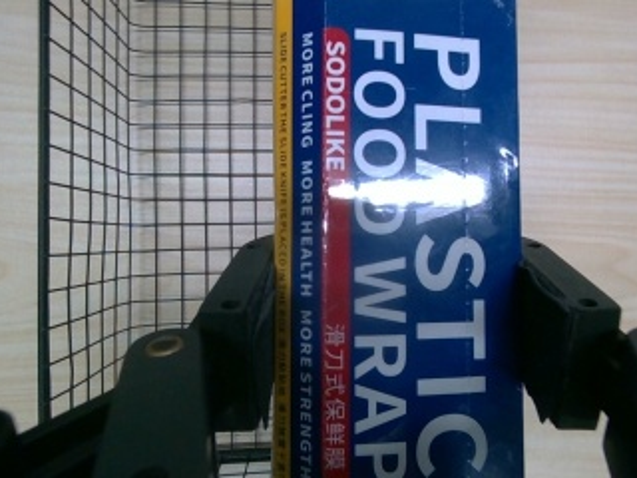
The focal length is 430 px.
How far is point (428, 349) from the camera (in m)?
0.085
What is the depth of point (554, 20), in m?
0.246
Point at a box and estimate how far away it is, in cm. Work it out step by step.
Position in the image: (399, 214)
Opposite edges: (277, 239), (518, 239)
Apparent span = 518 − 277 = 241 px
Physical span ≈ 4.9 cm
Distance from the camera = focal length × physical span ÷ apparent span = 430 × 4.9 ÷ 241 = 8.7 cm
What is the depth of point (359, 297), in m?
0.084
